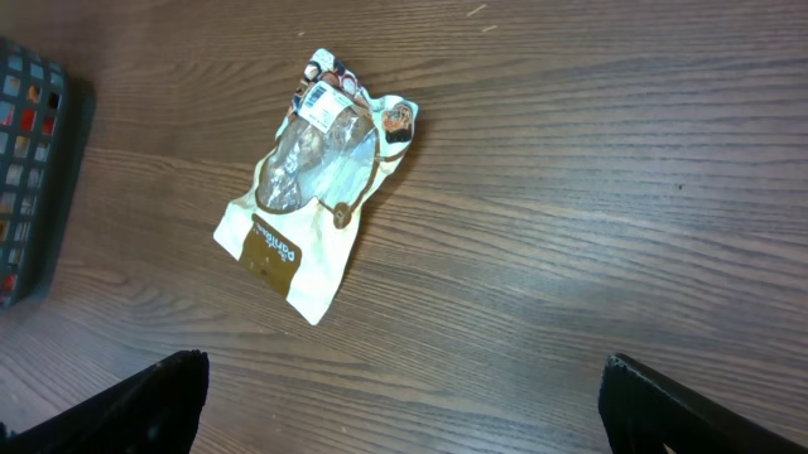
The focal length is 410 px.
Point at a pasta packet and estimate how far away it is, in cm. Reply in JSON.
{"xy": [287, 228], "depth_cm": 39.5}
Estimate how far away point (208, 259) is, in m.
0.47
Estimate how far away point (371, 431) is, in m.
0.36
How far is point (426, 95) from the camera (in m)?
0.37
